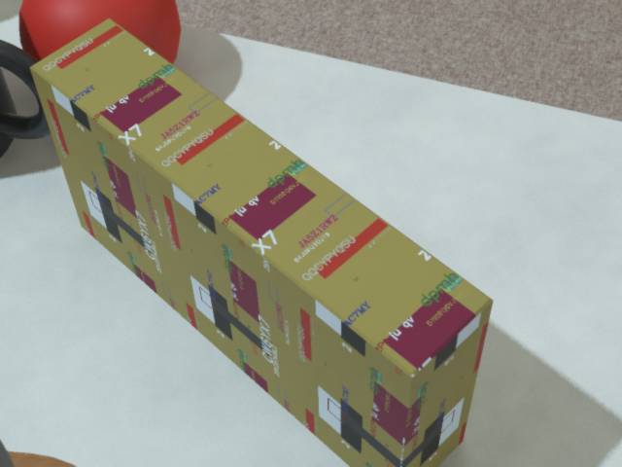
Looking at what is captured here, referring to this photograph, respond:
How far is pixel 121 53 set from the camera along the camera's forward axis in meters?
0.36

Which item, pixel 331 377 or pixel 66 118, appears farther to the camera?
pixel 66 118

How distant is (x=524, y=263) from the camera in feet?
1.35

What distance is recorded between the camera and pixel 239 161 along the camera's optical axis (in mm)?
325

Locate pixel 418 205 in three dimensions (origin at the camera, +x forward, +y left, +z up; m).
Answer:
(0.430, -0.045, 0.012)

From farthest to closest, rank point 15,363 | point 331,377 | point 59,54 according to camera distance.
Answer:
point 15,363 > point 59,54 > point 331,377

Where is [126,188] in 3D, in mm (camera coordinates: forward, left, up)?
(356, 64, 16)

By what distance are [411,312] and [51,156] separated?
8.77 inches

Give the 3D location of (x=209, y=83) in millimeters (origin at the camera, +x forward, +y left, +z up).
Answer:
(477, 47, 70)

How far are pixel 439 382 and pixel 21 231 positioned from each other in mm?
207

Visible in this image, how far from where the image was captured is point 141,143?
331mm

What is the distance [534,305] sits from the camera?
1.308ft

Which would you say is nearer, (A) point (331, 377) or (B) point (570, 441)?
(A) point (331, 377)

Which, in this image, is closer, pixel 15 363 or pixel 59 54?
pixel 59 54

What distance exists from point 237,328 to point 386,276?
0.08m

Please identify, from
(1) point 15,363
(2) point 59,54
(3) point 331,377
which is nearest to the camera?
(3) point 331,377

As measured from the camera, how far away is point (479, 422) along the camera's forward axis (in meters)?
0.37

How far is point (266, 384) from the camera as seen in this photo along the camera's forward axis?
1.220ft

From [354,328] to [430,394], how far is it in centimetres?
3.3

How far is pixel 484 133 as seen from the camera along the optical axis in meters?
0.45

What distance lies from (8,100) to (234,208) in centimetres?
18.2

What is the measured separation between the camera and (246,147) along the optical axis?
329mm

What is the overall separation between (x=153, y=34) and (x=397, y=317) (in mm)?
200
